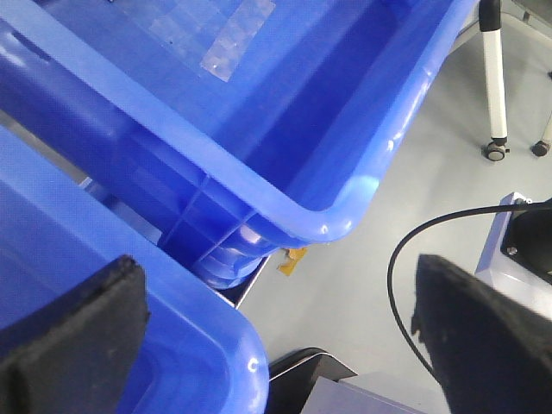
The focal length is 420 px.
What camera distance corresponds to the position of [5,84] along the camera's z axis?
0.220 m

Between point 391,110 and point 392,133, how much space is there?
0.052 ft

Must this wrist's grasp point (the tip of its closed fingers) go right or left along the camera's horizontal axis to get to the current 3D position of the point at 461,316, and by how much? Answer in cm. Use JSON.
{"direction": "right", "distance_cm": 4.0}

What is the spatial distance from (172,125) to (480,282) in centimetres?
14.1

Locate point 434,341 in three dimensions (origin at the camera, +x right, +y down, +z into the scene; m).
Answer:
(0.039, 0.037, 0.106)

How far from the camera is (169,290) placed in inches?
6.75

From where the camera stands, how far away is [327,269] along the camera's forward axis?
4.065ft

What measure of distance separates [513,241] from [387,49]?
0.243 metres

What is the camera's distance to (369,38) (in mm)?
497

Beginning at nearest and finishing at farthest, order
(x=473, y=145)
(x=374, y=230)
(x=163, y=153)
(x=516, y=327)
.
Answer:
(x=516, y=327) < (x=163, y=153) < (x=374, y=230) < (x=473, y=145)

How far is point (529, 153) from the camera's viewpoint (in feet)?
5.617

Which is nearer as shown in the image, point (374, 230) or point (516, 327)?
point (516, 327)

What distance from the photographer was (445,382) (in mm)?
101

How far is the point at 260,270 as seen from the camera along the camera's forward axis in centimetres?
30.3

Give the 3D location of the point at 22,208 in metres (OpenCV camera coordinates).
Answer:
(-0.102, 0.007, 0.173)

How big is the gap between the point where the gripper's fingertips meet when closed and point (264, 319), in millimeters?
1054

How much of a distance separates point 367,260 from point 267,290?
33.3 centimetres

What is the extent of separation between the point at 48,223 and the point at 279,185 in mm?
227

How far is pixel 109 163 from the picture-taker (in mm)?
239

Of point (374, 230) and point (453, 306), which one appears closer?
point (453, 306)

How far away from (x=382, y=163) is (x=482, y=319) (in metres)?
0.141

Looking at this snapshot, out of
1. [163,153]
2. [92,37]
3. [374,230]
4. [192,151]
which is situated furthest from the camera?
[374,230]

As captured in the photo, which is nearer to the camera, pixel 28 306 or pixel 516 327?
pixel 516 327

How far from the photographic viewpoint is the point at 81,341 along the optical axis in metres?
0.083

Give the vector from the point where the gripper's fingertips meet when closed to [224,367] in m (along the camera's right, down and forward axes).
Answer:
(-0.020, 0.038, 0.054)

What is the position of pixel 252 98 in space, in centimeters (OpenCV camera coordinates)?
(-2.3, -8.7, 40.7)

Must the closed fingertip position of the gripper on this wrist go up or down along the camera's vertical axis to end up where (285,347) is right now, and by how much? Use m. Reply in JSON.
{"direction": "down", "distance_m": 0.376}
